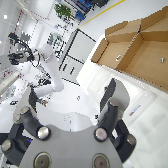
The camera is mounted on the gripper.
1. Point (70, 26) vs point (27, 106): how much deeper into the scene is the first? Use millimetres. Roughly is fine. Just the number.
4276
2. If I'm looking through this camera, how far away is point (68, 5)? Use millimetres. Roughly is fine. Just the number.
2977
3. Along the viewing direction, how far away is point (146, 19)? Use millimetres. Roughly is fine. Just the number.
379
